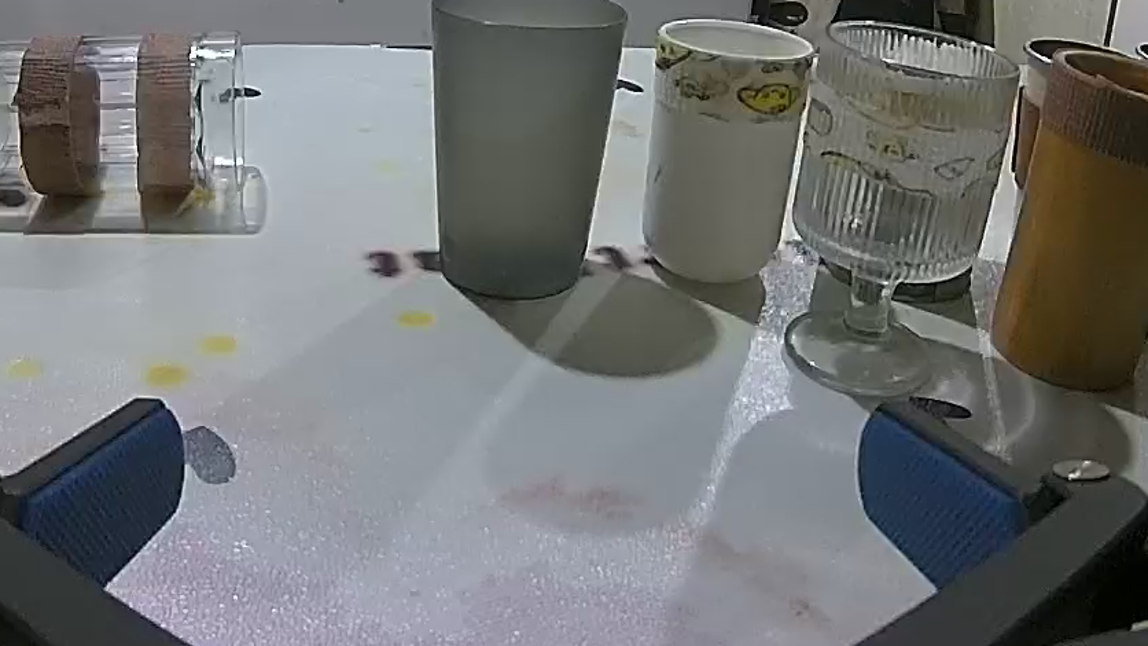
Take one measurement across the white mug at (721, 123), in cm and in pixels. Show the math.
True size: about 11.3 cm
Edges: (692, 281), (741, 20)
Size in the image = sqrt((741 - 692)^2 + (281 - 20)^2) = 266 px
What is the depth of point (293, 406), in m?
0.33
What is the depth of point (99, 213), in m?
0.45
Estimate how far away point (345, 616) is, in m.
0.24
